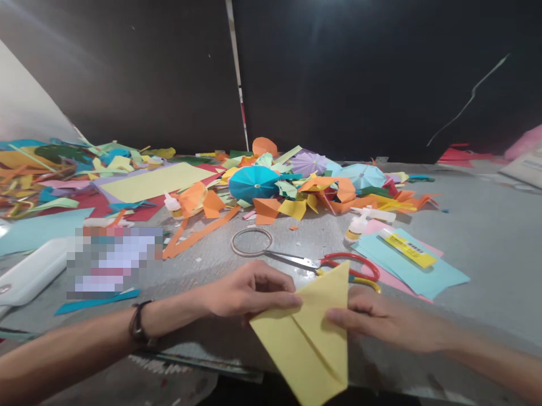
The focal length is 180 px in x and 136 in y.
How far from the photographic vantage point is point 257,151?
0.700 m

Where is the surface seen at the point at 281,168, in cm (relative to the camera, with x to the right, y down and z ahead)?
(3.5, -14.9, 58.8)

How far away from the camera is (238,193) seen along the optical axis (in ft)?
1.549

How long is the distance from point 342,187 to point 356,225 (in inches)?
5.83

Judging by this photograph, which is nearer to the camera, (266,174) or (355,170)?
(266,174)

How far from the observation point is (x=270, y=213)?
0.450 metres

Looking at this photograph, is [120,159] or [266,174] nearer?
[266,174]

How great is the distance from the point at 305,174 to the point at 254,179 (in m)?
0.183

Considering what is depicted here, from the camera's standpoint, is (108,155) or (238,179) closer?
(238,179)

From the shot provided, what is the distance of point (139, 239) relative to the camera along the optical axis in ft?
1.199

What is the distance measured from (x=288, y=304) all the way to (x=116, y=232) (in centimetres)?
48.2

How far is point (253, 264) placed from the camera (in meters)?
0.240

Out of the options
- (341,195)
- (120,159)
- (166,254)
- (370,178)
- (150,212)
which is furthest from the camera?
(120,159)

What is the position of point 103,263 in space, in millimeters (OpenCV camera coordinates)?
(-297, 143, 329)

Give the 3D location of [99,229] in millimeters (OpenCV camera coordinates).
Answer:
(-397, 82, 428)

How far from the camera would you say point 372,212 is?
17.59 inches

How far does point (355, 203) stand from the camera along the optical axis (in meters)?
0.475

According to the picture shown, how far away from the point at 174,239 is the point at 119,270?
112 millimetres

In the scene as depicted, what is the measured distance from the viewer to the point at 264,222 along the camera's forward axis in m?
0.442

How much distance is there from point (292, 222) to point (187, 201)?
25.1 centimetres

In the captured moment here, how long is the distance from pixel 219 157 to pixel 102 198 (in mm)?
444

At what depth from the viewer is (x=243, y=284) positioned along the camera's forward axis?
21.9 cm

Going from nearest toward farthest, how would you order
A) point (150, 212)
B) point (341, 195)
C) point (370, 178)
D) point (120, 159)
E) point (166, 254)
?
point (166, 254), point (341, 195), point (150, 212), point (370, 178), point (120, 159)
